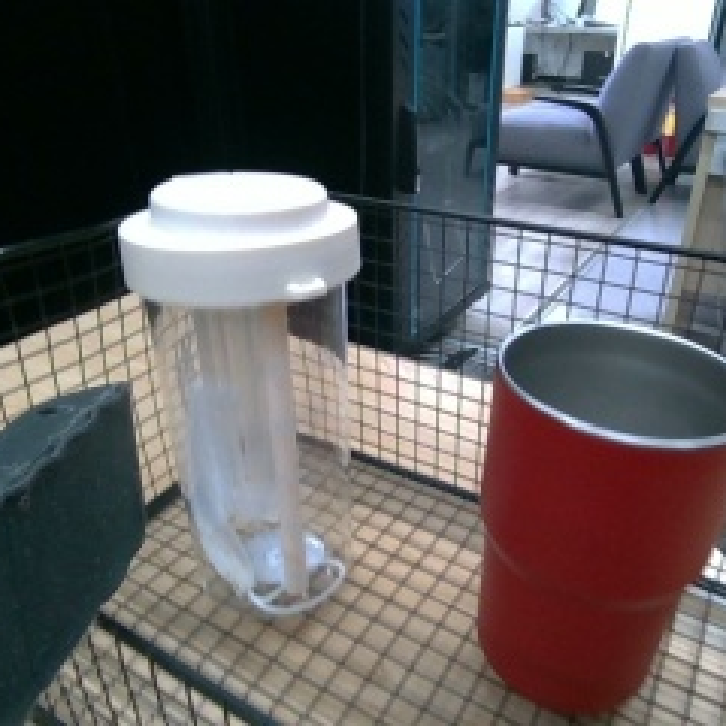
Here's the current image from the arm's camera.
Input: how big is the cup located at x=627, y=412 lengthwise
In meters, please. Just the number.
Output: 0.146
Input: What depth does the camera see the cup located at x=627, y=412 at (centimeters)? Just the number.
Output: 25.9
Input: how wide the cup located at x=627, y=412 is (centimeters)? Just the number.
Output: 7.4
